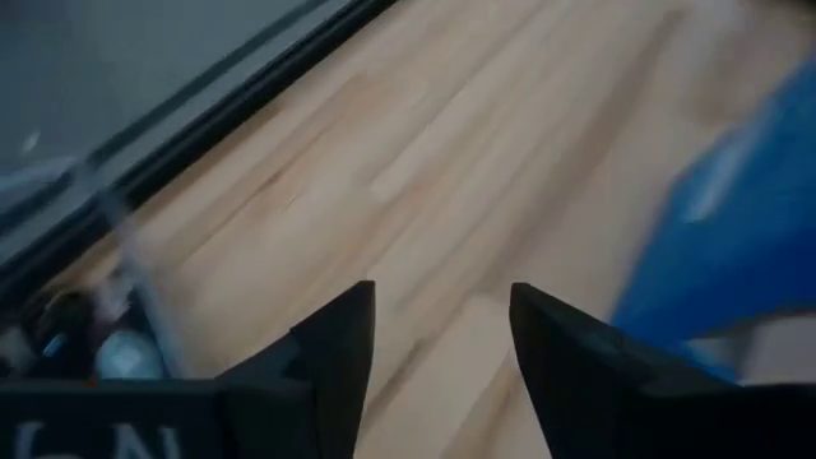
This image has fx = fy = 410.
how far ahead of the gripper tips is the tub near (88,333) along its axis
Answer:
13.8 cm
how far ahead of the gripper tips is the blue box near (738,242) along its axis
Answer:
8.5 cm
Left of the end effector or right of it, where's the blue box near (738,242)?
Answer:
Right
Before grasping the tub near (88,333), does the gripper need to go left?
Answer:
Yes
